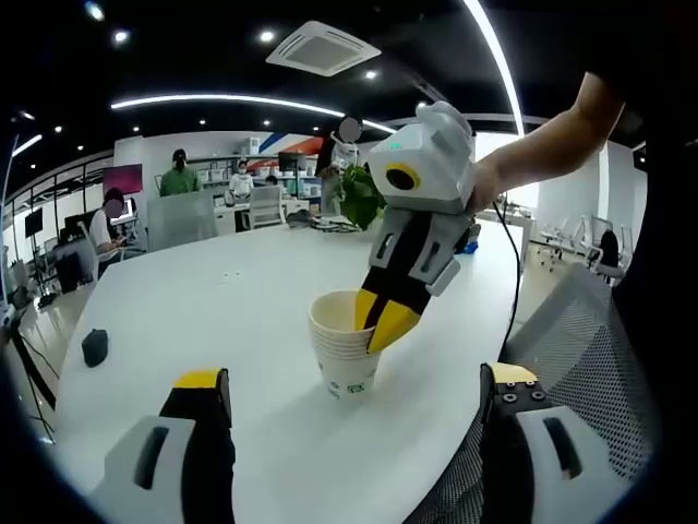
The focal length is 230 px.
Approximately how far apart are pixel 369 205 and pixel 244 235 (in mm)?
624

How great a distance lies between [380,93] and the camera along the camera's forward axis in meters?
3.742

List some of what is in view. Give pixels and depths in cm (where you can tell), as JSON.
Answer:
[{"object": "white table", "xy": [219, 295], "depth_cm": 44.8}, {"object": "potted plant", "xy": [358, 197], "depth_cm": 82.2}, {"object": "grey mesh chair", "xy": [566, 328]}, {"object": "black mouse", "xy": [95, 346]}]

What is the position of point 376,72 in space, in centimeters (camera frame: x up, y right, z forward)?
(317.7, 38.7, 291.6)

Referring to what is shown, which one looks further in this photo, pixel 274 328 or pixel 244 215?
pixel 244 215

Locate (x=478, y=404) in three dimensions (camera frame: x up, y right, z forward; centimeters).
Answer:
(-16.6, 14.4, 20.1)

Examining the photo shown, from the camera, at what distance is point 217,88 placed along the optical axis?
2541 mm

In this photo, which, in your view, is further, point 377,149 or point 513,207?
point 513,207

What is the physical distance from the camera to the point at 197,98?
7.524ft

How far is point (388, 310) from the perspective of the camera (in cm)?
17.2

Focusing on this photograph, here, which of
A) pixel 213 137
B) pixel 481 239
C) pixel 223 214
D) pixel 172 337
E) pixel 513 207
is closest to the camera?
pixel 172 337

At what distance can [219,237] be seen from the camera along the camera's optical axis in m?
1.009

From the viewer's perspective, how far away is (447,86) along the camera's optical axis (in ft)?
10.354

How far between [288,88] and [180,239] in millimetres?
3780

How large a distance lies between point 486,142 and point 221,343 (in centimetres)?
611.2

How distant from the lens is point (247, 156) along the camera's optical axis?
4.621 m

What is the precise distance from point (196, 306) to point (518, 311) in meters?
2.452

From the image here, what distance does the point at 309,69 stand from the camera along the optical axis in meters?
2.121
